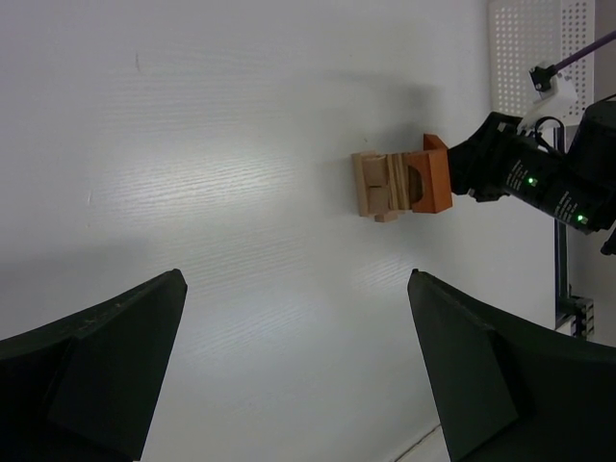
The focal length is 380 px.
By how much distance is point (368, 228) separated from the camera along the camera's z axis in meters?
0.458

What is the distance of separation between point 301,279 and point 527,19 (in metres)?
0.587

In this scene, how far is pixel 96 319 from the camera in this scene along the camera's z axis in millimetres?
93

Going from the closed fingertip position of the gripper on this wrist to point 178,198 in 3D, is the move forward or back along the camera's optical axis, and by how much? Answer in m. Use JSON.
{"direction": "forward", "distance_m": 0.173}

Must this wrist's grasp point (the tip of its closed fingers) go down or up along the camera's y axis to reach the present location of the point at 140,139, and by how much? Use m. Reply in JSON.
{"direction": "up", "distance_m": 0.093}

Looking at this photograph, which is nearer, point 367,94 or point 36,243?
point 36,243

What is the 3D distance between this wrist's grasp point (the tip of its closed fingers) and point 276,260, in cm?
23.7

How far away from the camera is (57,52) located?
26.5 cm

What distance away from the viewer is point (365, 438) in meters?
0.484

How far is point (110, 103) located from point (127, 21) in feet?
0.215

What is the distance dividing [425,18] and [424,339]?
495 mm

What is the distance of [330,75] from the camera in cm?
40.7

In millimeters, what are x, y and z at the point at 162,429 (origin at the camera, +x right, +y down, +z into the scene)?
(-131, 174, 329)

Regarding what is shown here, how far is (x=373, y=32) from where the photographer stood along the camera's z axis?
0.439 m

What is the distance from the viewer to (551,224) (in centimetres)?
76.4

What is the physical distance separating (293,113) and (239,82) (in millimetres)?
63

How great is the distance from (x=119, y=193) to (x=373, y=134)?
0.944 feet

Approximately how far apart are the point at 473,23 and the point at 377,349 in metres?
0.491

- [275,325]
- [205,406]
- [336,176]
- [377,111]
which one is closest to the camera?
[205,406]

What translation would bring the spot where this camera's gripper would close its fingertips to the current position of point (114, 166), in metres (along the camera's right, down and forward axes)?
(-0.147, -0.069, 0.142)

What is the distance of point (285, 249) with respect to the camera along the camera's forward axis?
390mm

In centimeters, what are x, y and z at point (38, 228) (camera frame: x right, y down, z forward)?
(-19.4, -0.2, 26.6)

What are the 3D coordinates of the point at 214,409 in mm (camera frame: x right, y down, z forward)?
(-93, 169, 356)

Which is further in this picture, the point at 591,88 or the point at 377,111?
the point at 591,88

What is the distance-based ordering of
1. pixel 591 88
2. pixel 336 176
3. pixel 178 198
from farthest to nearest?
pixel 591 88
pixel 336 176
pixel 178 198

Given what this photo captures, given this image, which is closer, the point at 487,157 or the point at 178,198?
the point at 178,198

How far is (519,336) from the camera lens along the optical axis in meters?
0.078
